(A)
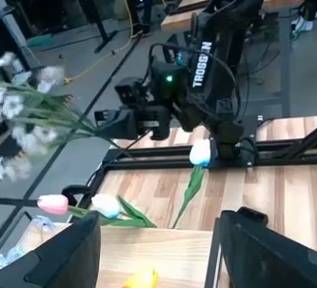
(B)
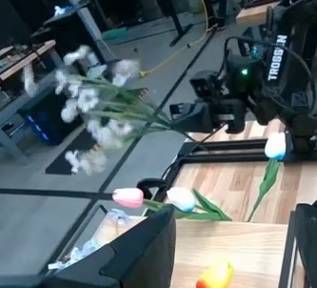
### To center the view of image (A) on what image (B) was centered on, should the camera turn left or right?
left

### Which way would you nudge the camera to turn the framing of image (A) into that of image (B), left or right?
left

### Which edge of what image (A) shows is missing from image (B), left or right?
right

